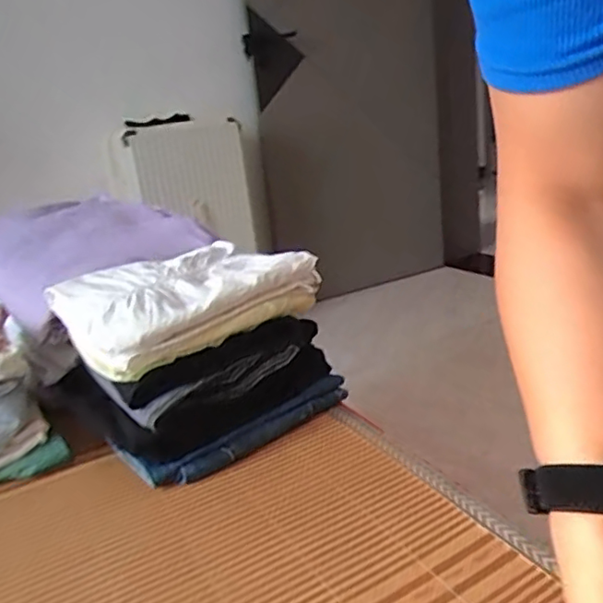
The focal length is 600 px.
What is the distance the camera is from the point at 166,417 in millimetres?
670

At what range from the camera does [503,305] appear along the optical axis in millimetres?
309

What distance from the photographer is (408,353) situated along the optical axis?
2193 mm

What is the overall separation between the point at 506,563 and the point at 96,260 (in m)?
0.640

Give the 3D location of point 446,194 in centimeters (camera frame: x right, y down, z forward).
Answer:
(60.6, -44.8, 250.8)

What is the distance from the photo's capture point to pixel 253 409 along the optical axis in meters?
0.734

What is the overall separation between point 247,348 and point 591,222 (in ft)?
1.631

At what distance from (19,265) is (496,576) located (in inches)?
28.94

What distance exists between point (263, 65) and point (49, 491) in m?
1.781

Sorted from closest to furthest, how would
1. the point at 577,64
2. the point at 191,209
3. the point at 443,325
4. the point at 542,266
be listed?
the point at 577,64 < the point at 542,266 < the point at 191,209 < the point at 443,325

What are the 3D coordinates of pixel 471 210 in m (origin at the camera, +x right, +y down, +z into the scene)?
(0.724, -0.387, 2.560)

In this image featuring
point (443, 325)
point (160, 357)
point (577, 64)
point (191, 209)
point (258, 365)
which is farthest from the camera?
point (443, 325)

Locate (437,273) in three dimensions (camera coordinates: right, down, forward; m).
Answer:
(0.576, -0.119, 2.546)

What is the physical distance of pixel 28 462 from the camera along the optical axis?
730mm

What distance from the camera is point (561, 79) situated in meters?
0.242

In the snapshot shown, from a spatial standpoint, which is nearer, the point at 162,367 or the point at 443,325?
the point at 162,367

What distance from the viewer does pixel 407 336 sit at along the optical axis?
2.256 metres

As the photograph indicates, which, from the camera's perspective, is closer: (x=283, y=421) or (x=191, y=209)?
(x=283, y=421)

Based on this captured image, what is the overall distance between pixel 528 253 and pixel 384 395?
5.924 ft

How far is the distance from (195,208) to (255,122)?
1.411ft

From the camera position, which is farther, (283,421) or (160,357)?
(283,421)

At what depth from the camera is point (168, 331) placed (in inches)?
26.07

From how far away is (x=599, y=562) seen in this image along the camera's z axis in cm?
24.7
